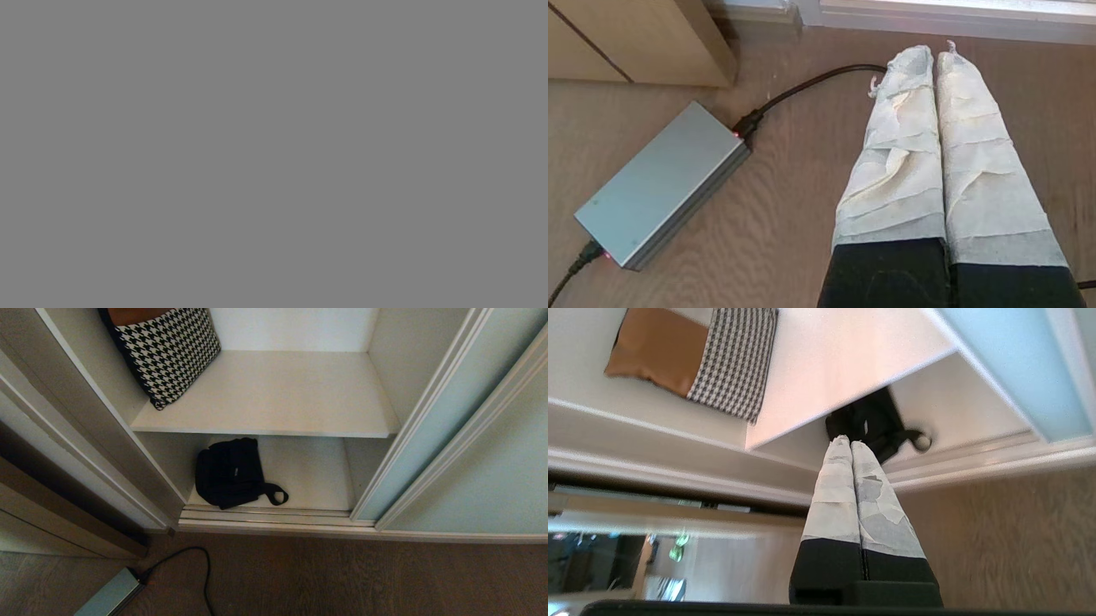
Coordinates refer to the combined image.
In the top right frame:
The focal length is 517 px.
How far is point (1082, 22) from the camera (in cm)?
77.4
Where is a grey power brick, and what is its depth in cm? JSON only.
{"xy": [662, 185], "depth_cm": 68.5}
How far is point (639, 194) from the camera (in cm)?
68.1
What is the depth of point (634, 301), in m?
0.678
